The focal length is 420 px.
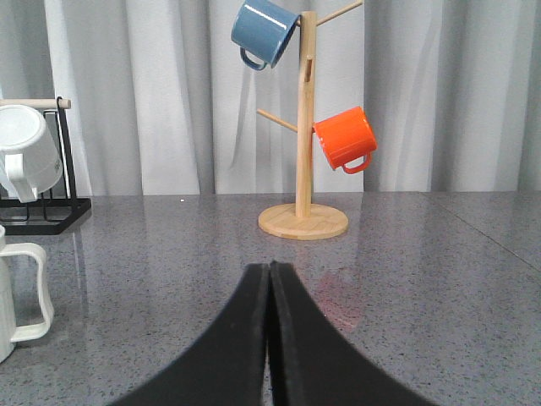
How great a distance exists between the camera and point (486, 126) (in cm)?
77.6

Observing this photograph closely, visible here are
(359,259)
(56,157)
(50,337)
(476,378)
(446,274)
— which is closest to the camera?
(476,378)

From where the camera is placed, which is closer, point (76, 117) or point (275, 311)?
point (275, 311)

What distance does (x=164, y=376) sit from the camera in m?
0.065

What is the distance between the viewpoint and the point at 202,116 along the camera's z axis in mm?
773

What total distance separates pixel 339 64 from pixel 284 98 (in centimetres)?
11.1

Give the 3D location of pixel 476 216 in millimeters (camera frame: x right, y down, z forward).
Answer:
(329, 36, 662)

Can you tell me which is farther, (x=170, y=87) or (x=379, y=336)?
(x=170, y=87)

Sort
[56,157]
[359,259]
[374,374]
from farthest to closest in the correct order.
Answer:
[56,157] > [359,259] > [374,374]

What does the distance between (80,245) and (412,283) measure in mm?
406

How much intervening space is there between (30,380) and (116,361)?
0.189ft

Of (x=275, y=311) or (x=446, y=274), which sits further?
(x=446, y=274)

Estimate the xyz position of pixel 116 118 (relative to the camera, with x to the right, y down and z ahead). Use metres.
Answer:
(-0.277, -0.136, 0.764)

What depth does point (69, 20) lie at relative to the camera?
0.682 meters

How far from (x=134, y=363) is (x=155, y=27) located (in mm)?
563

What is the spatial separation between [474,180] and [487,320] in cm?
49.6

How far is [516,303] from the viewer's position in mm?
409

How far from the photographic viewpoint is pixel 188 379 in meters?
0.064

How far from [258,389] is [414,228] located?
0.581 metres

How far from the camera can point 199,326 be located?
1.196 feet

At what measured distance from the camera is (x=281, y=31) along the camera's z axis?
530 millimetres

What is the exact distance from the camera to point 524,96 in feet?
2.544

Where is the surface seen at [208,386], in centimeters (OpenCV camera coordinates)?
(-0.9, 2.8, 6.1)
